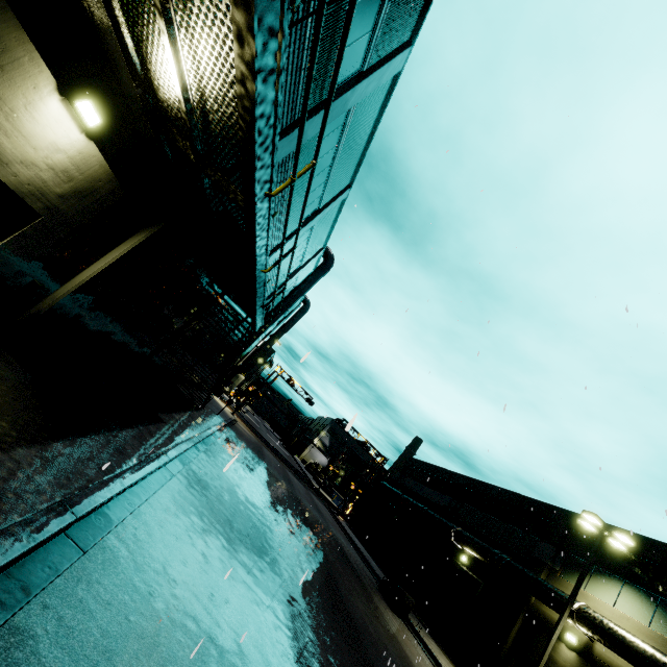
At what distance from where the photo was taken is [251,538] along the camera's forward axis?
10.2m

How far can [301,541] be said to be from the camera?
49.6ft

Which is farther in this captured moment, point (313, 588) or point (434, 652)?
point (434, 652)

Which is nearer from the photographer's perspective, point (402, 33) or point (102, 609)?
point (102, 609)

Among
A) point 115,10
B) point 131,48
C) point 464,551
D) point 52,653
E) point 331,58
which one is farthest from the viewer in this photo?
point 464,551

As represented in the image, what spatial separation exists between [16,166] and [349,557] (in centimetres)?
2545

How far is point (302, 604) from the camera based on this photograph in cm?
905

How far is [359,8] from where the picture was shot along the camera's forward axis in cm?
859

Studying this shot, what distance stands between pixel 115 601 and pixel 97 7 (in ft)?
25.1

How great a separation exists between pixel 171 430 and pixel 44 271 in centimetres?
679

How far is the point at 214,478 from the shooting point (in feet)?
40.1

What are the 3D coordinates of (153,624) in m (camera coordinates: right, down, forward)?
(-2.38, 3.86, 4.42)

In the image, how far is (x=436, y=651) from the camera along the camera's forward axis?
17297mm

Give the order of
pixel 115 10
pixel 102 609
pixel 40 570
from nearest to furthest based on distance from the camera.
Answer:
1. pixel 40 570
2. pixel 102 609
3. pixel 115 10

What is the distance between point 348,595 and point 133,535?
38.4 feet

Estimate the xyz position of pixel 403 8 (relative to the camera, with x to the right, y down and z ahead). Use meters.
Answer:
(2.10, -9.70, 9.96)

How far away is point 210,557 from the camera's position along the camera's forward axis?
7.14 meters

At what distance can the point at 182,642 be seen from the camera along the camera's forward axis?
457cm

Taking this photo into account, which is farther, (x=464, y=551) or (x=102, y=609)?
(x=464, y=551)

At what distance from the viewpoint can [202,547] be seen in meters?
7.23

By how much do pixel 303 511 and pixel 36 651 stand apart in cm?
2208

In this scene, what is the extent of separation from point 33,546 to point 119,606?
1.42 m

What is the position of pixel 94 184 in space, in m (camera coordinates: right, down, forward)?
(-4.53, -2.81, 6.32)
